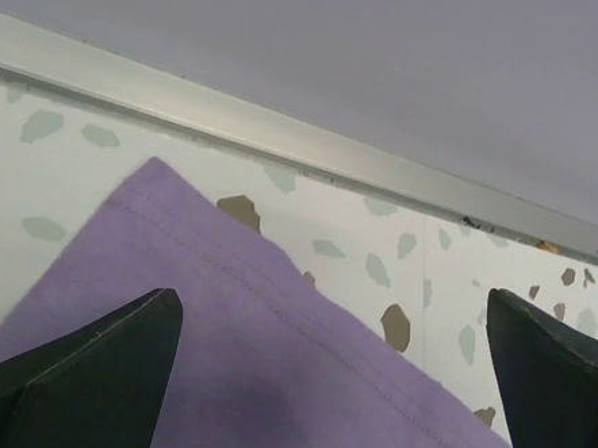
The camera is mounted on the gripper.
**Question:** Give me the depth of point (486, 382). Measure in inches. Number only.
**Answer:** 8.9

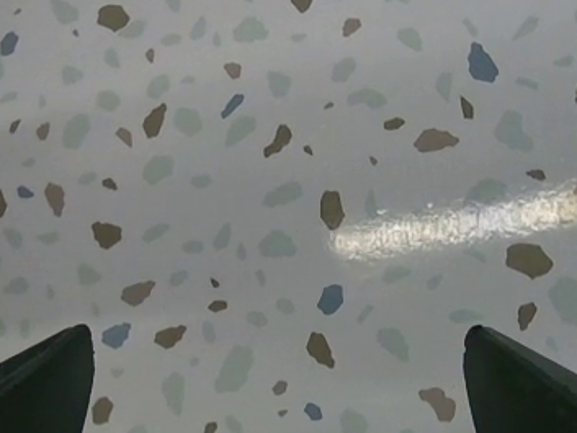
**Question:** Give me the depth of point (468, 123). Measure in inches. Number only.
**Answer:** 12.7

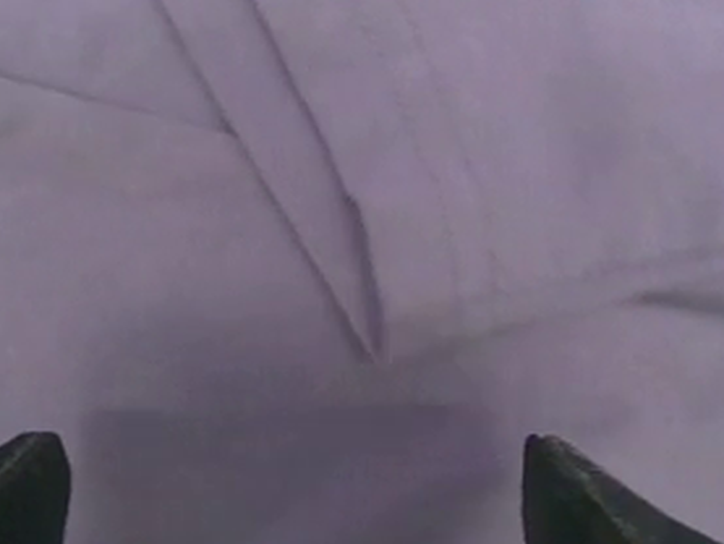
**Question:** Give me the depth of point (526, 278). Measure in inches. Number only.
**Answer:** 6.6

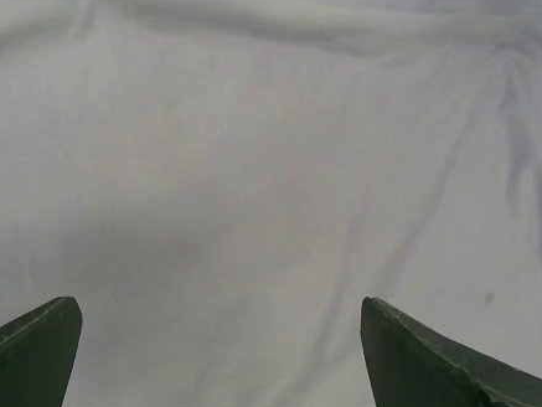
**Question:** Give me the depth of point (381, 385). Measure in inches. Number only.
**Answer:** 5.0

